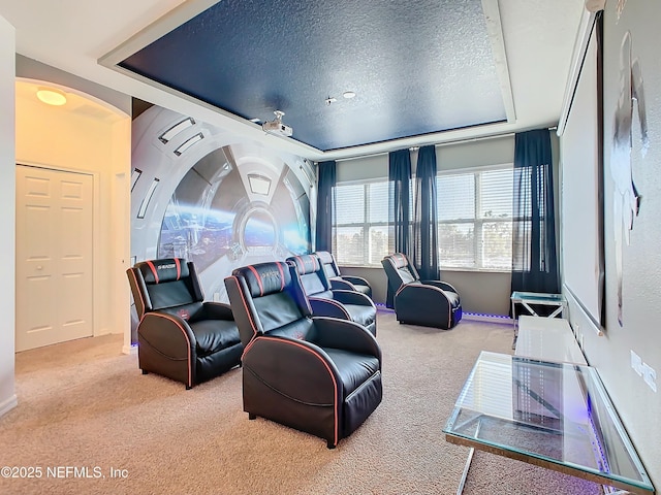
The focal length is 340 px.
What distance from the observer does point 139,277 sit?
3080mm

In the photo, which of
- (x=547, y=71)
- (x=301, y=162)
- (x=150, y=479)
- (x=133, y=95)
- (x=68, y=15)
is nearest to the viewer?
(x=150, y=479)

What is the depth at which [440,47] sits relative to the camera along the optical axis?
8.96 feet

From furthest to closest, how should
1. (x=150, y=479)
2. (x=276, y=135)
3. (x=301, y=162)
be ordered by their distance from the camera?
(x=301, y=162) → (x=276, y=135) → (x=150, y=479)

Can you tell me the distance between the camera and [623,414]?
139cm

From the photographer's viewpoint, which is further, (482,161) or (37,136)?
(482,161)

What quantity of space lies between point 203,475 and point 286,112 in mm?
3717

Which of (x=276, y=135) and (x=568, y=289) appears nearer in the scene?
(x=568, y=289)

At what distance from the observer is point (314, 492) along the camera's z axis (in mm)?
1642

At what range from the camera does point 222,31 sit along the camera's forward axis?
8.20 ft

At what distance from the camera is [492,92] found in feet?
11.7

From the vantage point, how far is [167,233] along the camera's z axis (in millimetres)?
3975

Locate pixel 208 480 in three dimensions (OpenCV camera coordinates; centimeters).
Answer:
(-63, 119, 173)

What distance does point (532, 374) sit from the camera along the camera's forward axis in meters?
2.00

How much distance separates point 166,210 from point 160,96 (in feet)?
4.07

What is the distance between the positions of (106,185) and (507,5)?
4704mm

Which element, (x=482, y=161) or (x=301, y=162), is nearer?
(x=482, y=161)

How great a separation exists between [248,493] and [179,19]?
2.90 m

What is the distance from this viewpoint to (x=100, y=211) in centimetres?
437

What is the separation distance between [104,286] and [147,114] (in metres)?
2.27

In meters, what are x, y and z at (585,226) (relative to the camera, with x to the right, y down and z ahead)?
(1.68, -0.14, 2.22)

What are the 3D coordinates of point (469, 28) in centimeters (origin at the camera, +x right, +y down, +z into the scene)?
(102, -161, 248)

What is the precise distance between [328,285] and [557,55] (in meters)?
3.32
